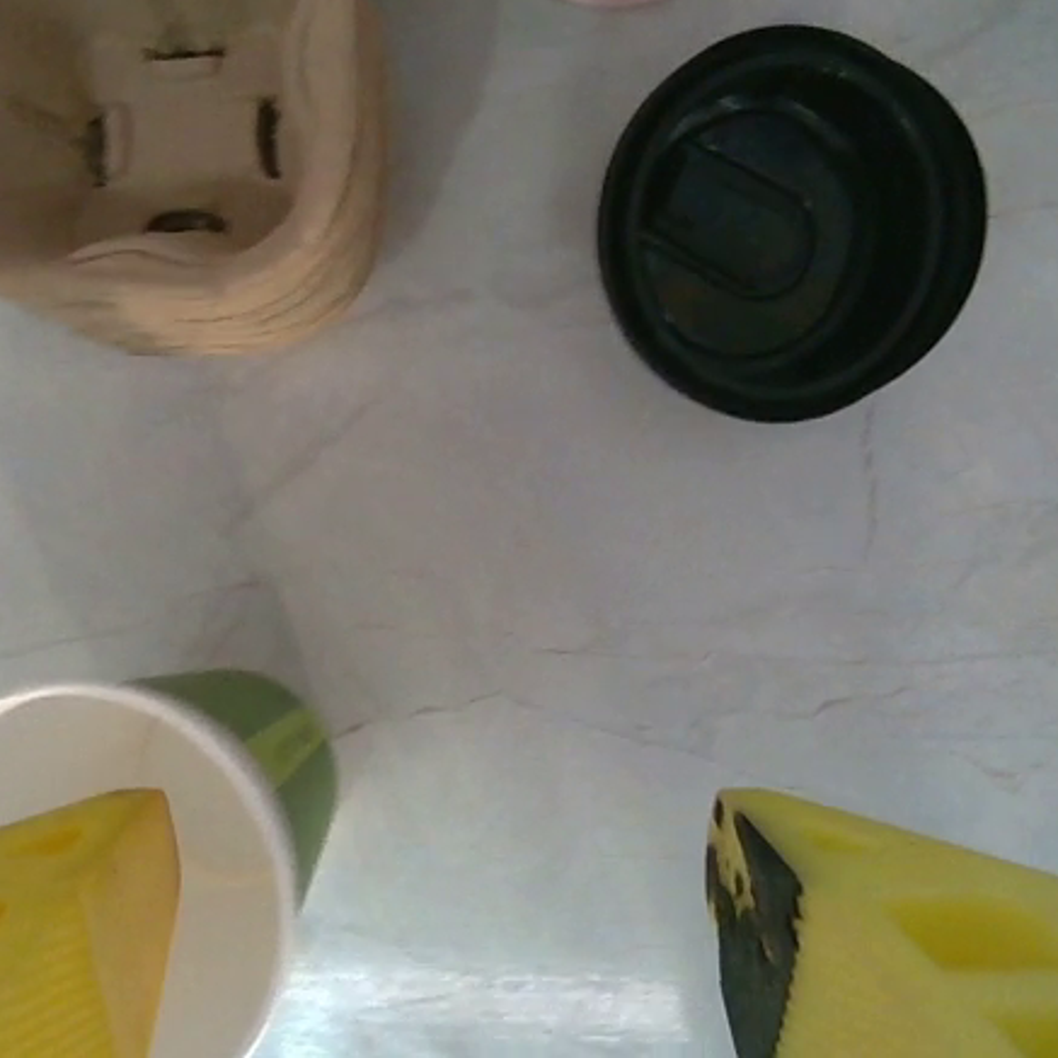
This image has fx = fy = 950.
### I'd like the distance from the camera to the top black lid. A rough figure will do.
Roughly 25 cm.

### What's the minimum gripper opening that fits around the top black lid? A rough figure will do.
Roughly 10 cm.

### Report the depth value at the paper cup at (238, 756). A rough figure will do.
Roughly 19 cm.

